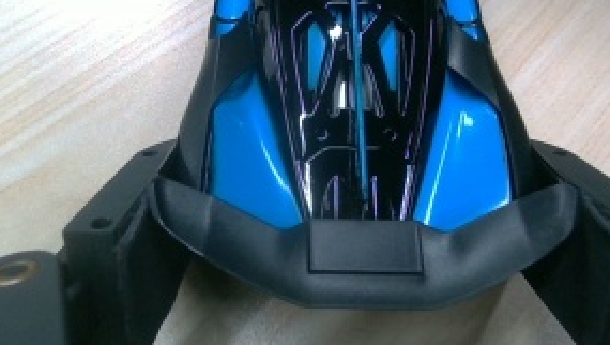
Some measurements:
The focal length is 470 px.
What's the distance from my viewpoint to the toy car @ (354,76)? Measure in centimetres.
7.9
Tell me: point (593,110) or point (242,223), which is nearer the camera?
point (242,223)
Point (587,245) or point (467,337), farther from camera?
point (467,337)
What is the Euclidean distance between the toy car @ (354,76) and point (587,245)? Measure in centimetres.
4.4
How far do you reckon point (313,114) is from point (467,337)? Measure in centimetres.
5.7
